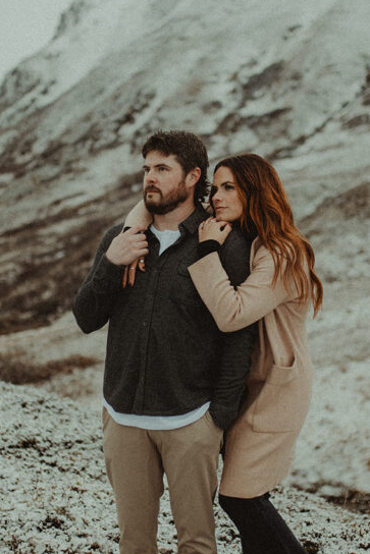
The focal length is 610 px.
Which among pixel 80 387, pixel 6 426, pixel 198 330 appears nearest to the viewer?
pixel 198 330

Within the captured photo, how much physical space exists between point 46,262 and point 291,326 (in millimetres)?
46030

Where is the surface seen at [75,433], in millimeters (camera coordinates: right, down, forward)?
(-2380, 3412, 13182)

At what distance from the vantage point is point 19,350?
1236 inches

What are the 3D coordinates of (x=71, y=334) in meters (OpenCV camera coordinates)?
(-6.18, 3.16, 33.26)

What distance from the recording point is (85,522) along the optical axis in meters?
8.90

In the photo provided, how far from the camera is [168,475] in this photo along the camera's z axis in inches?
220

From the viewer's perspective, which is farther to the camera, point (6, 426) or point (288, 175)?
point (288, 175)

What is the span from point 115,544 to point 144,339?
4366 mm

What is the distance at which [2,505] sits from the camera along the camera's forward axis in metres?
9.18

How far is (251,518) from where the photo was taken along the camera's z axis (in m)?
5.78

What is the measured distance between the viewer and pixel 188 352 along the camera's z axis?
550cm

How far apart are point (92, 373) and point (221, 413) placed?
21485 millimetres

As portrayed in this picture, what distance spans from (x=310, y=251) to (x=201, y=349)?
4.61 feet

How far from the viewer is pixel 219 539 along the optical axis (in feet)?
29.7

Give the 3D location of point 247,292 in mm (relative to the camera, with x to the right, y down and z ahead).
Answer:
(538, 141, 5345)

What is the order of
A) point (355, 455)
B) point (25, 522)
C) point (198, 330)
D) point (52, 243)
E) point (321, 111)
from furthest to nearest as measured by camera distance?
point (321, 111) → point (52, 243) → point (355, 455) → point (25, 522) → point (198, 330)

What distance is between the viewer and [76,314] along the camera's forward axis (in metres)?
5.67

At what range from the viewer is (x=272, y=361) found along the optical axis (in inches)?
226

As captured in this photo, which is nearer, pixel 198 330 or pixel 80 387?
pixel 198 330

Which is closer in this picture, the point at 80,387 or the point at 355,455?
the point at 355,455

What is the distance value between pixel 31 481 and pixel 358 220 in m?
32.4

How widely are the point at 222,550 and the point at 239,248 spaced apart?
509 centimetres
